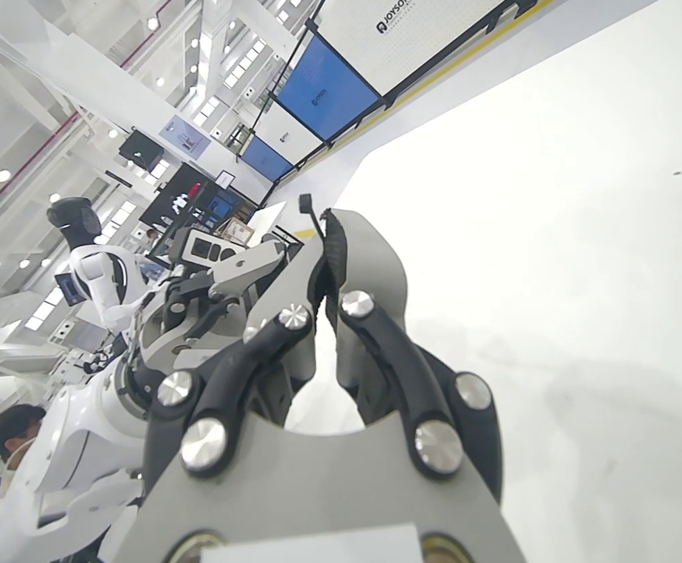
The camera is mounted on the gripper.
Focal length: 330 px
point x=356, y=302 range from camera: 87 mm
camera-to-point x=233, y=352 distance: 82 mm
point x=466, y=395 distance from lens: 75 mm
camera depth of point x=580, y=265: 214 mm
farther object (point x=418, y=161 | point x=357, y=524): Point x=418, y=161
point x=466, y=395–point x=356, y=302 distance: 34 mm
measured depth of point x=664, y=288: 175 mm
